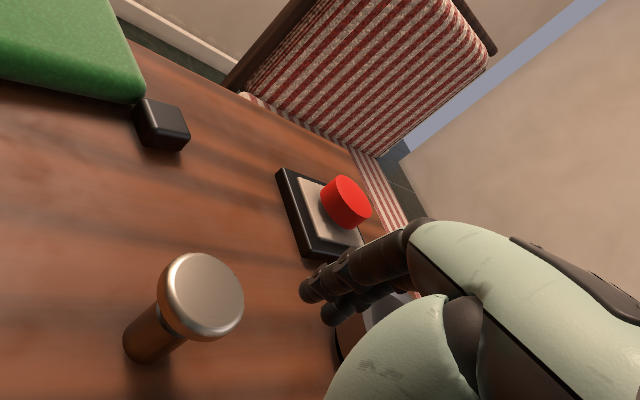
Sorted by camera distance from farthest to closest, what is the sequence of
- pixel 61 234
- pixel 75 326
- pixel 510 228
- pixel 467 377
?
pixel 510 228 > pixel 61 234 > pixel 75 326 > pixel 467 377

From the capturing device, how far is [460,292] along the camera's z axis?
8.2cm

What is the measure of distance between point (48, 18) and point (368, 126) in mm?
1291

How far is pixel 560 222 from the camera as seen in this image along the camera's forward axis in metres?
2.756

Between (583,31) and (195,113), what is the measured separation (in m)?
3.431

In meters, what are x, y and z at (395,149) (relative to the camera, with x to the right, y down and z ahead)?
(0.724, -0.485, 3.907)

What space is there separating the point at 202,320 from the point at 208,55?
218.2cm

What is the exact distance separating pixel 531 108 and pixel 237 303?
3.357m

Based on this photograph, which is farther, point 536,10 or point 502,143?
point 502,143

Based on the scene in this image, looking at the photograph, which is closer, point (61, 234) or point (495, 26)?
point (61, 234)

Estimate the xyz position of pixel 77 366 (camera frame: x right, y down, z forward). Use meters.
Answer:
(-0.113, 0.078, 0.190)

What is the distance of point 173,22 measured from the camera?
1970 millimetres

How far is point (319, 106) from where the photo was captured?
133.8 cm

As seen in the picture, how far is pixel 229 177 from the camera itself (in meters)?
0.361

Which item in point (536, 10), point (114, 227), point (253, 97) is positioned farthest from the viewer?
point (536, 10)

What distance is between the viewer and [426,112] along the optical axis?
1.543 metres

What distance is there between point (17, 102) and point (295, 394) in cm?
25.6

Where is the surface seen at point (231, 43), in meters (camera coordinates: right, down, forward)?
(-0.469, -0.830, 2.159)

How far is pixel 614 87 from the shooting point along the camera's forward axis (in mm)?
2719

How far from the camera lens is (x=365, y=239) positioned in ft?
1.582

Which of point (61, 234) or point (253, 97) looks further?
point (253, 97)

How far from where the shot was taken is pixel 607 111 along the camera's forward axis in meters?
2.716

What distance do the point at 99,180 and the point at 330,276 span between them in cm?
18.2
